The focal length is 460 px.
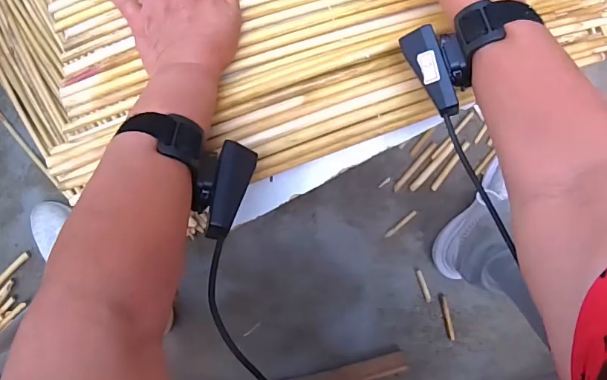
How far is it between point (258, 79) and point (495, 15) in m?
0.20

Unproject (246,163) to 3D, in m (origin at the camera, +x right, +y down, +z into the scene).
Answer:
(-0.043, -0.020, 0.345)

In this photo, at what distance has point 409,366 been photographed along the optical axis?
71.4cm

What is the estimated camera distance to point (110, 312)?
0.20 m

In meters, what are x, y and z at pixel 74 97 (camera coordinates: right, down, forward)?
(-0.207, -0.078, 0.365)

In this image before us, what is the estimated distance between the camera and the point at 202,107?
327 millimetres

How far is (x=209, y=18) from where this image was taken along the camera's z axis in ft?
1.13

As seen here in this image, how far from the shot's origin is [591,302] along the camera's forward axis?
18.3 centimetres

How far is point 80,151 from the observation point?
36.7 centimetres

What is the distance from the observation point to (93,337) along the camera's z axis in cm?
19.1

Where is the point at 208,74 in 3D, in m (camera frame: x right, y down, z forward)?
(-0.074, -0.086, 0.335)

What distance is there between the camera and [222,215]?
1.044ft

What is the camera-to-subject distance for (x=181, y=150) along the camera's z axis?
293mm
